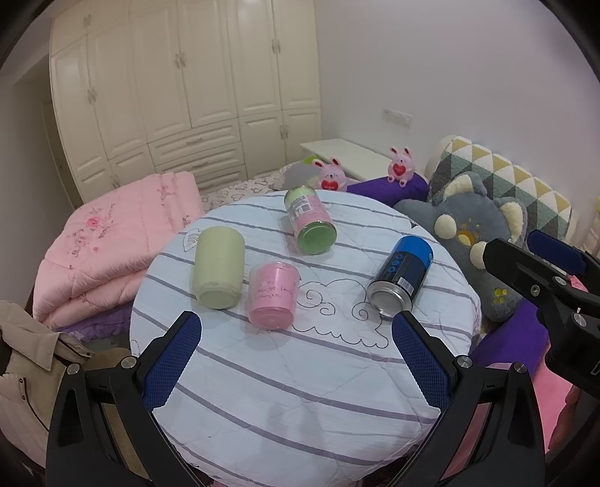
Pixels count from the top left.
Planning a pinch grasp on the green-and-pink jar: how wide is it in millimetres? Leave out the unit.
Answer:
62
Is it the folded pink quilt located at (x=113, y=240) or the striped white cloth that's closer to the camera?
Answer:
striped white cloth
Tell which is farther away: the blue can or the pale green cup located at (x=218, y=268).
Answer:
pale green cup
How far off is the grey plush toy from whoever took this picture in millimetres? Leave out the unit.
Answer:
625
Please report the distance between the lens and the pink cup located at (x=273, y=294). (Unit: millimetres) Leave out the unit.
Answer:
261
